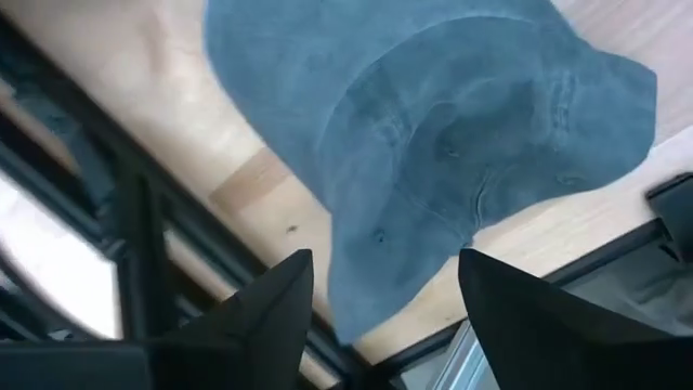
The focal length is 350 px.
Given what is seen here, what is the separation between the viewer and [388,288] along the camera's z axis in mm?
170

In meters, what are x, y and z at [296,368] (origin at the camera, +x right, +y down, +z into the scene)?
(-0.013, 0.042, 0.087)

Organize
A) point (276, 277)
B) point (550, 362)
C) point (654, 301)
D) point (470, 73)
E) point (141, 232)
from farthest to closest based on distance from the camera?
point (654, 301)
point (141, 232)
point (470, 73)
point (276, 277)
point (550, 362)

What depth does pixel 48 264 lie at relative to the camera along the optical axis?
0.906 ft

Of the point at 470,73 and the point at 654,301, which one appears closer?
the point at 470,73

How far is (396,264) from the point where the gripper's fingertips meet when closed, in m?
0.065

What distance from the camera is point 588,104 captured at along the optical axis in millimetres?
150

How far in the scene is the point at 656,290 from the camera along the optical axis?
0.228 m

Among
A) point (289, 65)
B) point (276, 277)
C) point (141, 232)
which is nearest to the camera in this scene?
point (276, 277)

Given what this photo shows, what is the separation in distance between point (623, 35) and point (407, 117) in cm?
12.5

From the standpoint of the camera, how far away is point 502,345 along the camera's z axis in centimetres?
8.1

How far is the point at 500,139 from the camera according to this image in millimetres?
161

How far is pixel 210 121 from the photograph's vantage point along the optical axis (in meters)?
0.216

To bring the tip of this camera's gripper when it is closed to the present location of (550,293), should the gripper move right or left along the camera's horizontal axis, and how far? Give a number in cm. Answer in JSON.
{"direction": "right", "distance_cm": 3.2}

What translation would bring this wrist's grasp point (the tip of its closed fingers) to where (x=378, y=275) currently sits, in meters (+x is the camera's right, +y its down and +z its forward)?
(0.004, 0.017, 0.057)

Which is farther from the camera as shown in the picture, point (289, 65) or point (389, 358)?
point (389, 358)

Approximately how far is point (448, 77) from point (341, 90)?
46mm

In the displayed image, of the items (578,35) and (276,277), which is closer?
(276,277)

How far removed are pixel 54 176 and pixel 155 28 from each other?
0.122 m

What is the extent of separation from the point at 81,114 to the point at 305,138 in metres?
0.141

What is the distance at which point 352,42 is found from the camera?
0.151 m

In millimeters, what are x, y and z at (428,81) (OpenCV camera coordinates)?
(32, -48, 142)

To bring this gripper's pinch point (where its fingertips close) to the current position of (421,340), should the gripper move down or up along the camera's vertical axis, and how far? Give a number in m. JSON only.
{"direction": "down", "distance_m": 0.090}

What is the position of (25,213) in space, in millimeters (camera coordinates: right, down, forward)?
(-237, 11, 254)

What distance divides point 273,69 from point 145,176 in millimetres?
114

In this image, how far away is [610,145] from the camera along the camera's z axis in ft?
0.520

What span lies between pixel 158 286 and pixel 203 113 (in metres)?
0.104
